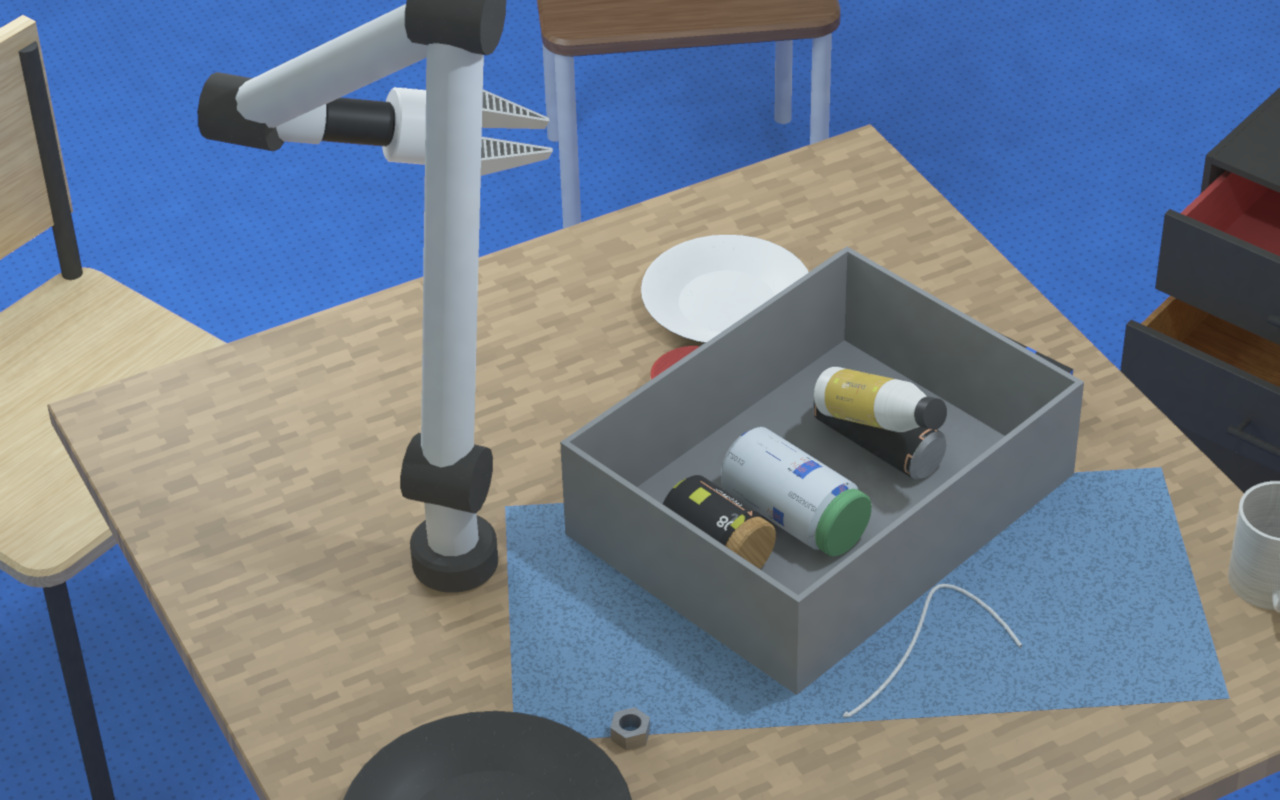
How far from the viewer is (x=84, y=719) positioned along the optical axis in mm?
3438

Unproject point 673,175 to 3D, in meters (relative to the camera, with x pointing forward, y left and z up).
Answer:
(4.563, -0.055, 0.366)

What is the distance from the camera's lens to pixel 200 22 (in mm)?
4925

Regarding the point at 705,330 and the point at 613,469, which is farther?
the point at 705,330

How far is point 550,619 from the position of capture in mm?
2599

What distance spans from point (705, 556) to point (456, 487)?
0.771 feet

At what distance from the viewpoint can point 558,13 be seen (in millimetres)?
4103

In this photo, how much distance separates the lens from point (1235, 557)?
258.7 centimetres

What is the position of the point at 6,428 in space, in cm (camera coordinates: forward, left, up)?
(345.0, 78.1, -3.5)

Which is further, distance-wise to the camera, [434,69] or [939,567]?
[939,567]

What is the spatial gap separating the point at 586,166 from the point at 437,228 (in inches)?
85.37

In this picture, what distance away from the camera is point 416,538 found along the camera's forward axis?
8.642 ft

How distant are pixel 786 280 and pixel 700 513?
1.376 feet

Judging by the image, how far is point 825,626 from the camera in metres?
2.500

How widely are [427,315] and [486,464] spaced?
0.170 meters

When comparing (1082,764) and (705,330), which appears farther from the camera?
(705,330)

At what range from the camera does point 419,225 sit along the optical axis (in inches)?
176.37
